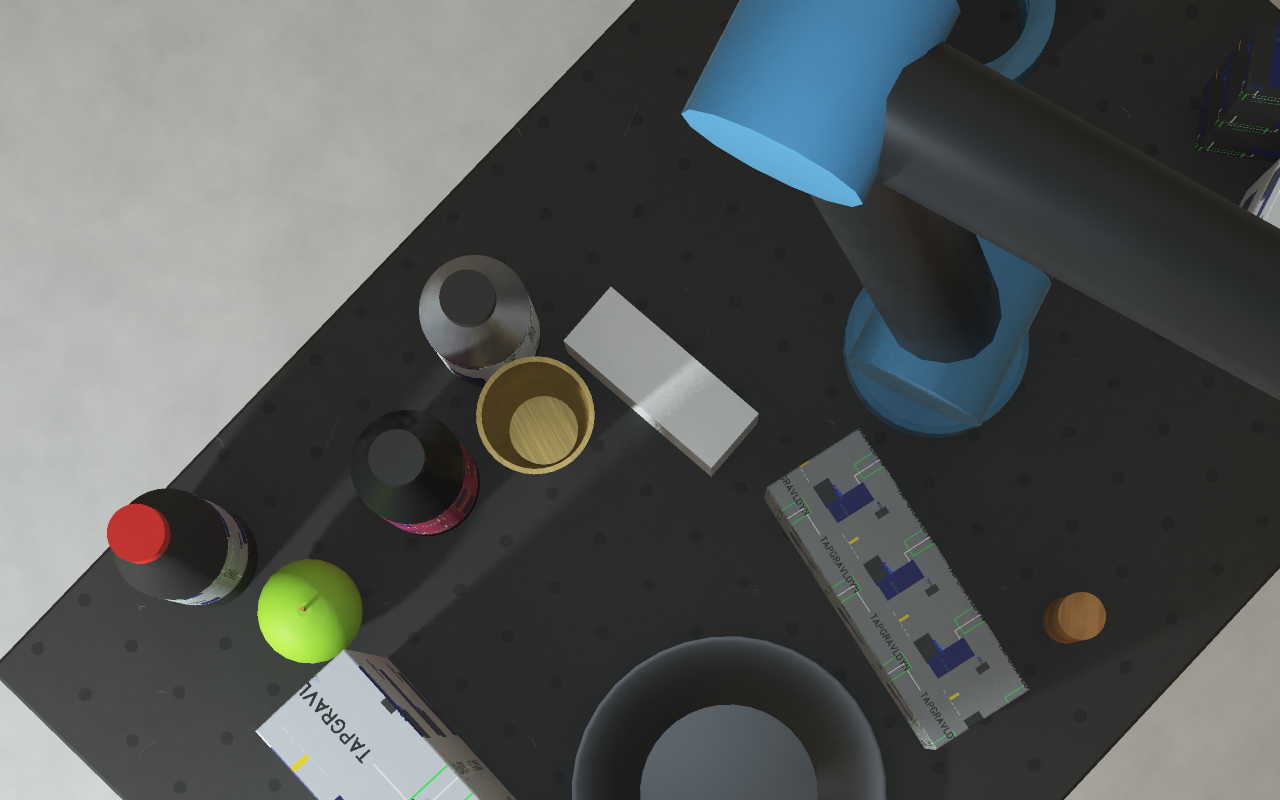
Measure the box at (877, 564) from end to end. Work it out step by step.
Physical span: about 17.2 cm
Edges: (810, 460), (978, 721)
Apparent span = sqrt((978 - 810)^2 + (721 - 460)^2) = 310 px
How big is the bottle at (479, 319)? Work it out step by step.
Physical span: about 6.5 cm
Edges: (446, 263), (506, 363)
Apparent span = sqrt((506 - 446)^2 + (363 - 263)^2) = 117 px
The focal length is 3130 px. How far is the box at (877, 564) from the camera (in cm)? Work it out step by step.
Distance = focal length * physical span / apparent span = 3130 * 17.2 / 310 = 173.7 cm
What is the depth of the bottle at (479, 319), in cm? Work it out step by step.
Distance = focal length * physical span / apparent span = 3130 * 6.5 / 117 = 173.9 cm
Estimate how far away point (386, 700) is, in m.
1.611
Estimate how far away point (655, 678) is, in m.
1.816
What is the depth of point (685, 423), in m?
1.782
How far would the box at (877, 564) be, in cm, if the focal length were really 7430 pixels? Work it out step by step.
Distance = focal length * physical span / apparent span = 7430 * 17.2 / 310 = 412.2 cm
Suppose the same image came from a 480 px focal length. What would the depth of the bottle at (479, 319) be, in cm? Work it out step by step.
Distance = focal length * physical span / apparent span = 480 * 6.5 / 117 = 26.7 cm
